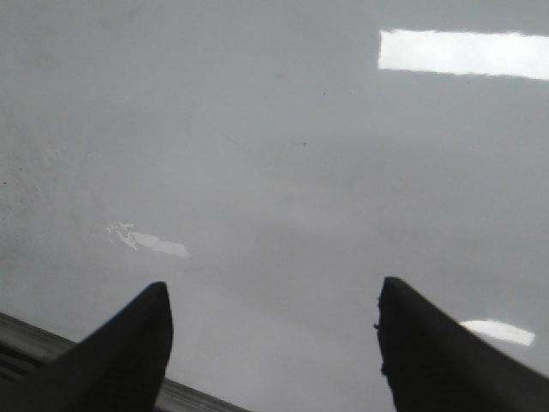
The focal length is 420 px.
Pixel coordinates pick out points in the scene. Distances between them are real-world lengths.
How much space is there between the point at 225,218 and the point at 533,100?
0.612ft

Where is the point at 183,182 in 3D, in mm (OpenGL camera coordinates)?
(-65, 10, -286)

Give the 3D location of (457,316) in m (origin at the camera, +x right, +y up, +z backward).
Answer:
(0.096, -0.063, -0.225)

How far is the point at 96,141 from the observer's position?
31.3cm

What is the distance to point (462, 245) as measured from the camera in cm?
22.6

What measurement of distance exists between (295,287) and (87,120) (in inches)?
7.91

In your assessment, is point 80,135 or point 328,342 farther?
point 80,135

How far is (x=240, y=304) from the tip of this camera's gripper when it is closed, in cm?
15.5

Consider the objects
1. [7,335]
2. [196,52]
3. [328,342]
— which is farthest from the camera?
[7,335]

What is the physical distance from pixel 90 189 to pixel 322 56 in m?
0.192

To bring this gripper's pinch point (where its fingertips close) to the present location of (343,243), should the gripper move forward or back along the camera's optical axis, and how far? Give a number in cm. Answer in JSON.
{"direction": "forward", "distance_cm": 12.9}

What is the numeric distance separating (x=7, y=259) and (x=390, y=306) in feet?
1.089

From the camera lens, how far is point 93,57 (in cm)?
32.0

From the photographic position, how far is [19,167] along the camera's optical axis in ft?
1.104

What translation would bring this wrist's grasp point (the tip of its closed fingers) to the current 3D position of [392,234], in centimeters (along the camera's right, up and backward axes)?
(6.4, 1.0, -12.1)

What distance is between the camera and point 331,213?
0.250m

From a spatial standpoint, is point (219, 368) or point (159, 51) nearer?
point (219, 368)

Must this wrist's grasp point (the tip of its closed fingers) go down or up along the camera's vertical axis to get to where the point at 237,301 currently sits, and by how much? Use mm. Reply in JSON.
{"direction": "down", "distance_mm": 35}

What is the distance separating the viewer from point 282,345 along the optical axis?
25.6 cm

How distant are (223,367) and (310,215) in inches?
4.42

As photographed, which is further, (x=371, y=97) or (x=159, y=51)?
(x=159, y=51)

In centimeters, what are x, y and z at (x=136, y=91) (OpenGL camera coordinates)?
(-10.2, 7.6, -30.5)

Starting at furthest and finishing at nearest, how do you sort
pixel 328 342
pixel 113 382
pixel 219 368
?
pixel 219 368 > pixel 328 342 > pixel 113 382

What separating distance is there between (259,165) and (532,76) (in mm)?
158

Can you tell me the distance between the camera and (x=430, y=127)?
0.235 metres

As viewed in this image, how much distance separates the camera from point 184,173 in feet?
0.939

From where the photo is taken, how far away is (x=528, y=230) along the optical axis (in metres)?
0.216
